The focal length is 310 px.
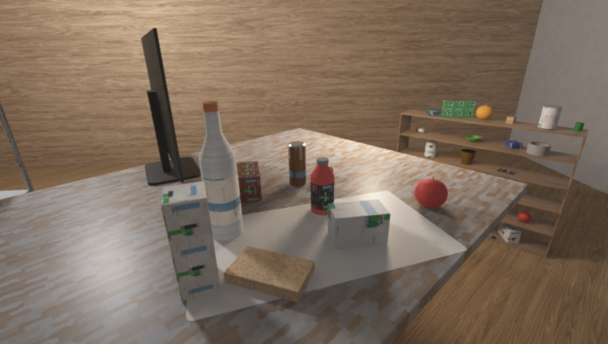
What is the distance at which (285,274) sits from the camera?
0.55m

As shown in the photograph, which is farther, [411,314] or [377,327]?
[411,314]

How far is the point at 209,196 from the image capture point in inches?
25.58

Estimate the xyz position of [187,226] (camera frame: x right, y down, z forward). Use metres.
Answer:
(-0.183, 0.086, 0.482)

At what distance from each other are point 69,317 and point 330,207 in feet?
1.62

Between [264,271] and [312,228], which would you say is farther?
[312,228]

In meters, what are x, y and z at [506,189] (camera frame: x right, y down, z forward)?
(0.600, 0.052, 0.908)

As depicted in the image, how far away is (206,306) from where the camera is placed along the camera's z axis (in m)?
0.51

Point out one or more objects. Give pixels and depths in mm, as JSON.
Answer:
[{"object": "box", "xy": [358, 223], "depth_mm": 635}, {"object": "can", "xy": [297, 163], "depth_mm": 918}]

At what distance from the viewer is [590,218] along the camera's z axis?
197.3 cm

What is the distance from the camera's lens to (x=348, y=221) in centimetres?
62.9

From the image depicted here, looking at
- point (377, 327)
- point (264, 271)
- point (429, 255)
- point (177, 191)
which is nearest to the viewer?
point (377, 327)

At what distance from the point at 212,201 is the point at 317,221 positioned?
0.26 meters

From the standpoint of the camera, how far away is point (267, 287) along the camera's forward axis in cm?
52.9

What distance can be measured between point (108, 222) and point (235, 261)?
0.41 meters

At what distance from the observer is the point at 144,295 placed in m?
0.54

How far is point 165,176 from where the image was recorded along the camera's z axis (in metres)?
1.02

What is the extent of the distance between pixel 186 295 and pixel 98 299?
156 millimetres
